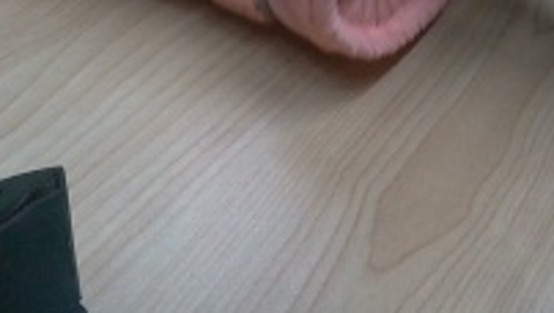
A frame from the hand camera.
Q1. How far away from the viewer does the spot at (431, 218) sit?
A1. Maybe 0.158 meters.

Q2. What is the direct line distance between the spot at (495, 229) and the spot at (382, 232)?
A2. That's roughly 0.031 meters.

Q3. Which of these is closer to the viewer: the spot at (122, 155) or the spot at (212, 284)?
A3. The spot at (212, 284) is in front.

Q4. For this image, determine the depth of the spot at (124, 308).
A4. 0.138 meters, roughly.

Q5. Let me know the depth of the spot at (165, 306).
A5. Around 0.138 meters.

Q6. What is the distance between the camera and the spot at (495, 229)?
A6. Somewhere near 0.156 meters.

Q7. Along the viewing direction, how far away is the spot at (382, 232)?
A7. Depth: 0.155 meters.

